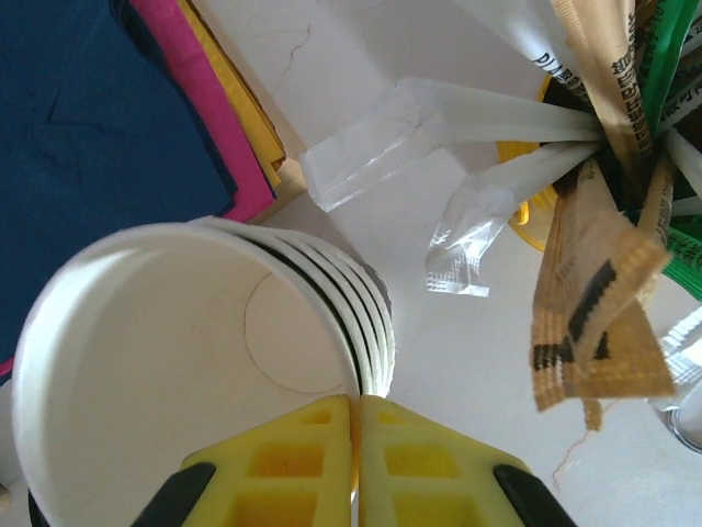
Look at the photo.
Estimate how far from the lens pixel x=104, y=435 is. 0.120 metres
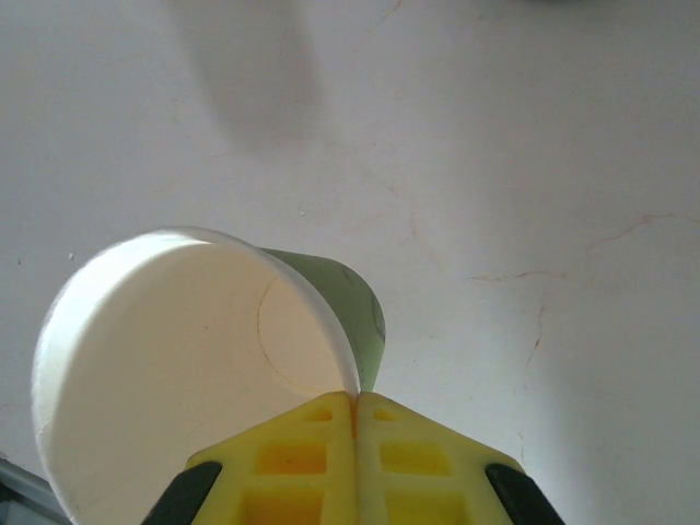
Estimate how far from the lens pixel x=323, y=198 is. 0.240 metres
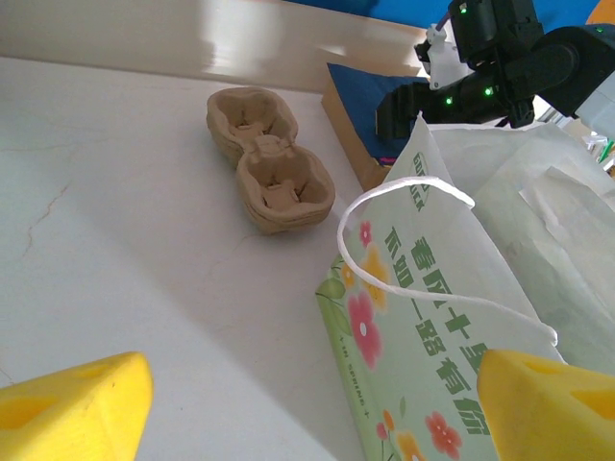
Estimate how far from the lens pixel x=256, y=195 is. 0.411 metres
